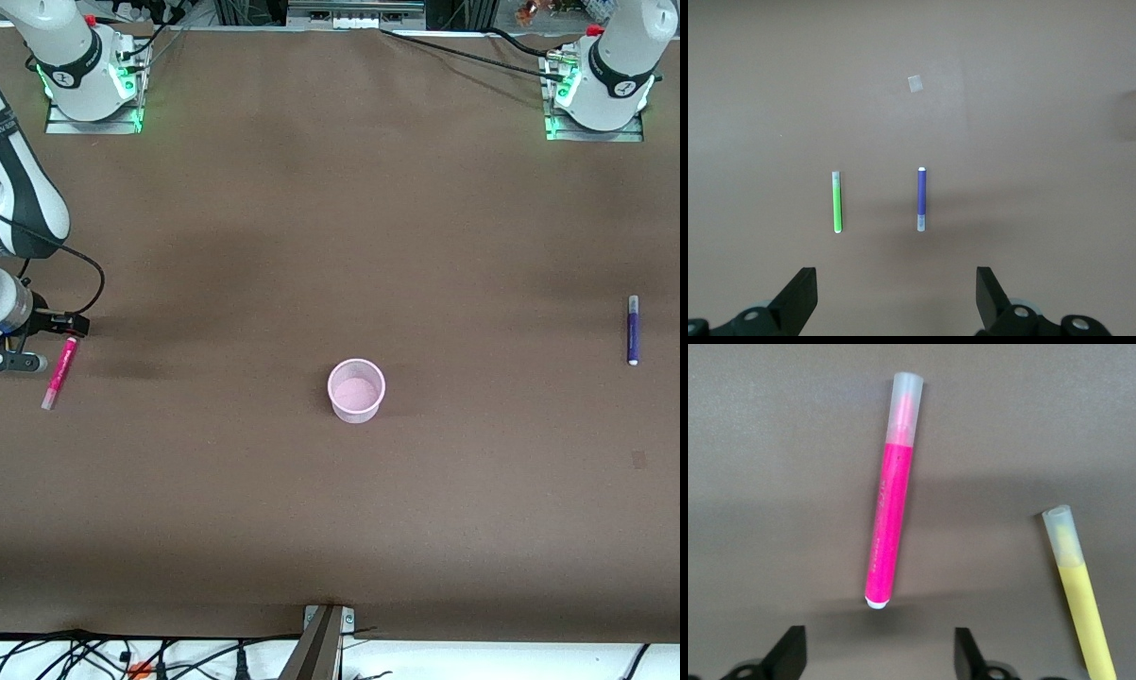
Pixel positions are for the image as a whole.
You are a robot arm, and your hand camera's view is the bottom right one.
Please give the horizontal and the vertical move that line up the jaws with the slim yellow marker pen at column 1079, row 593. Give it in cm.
Right 12.0 centimetres, then up 1.8 centimetres.

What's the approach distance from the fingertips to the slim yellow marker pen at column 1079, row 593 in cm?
About 1.9 centimetres.

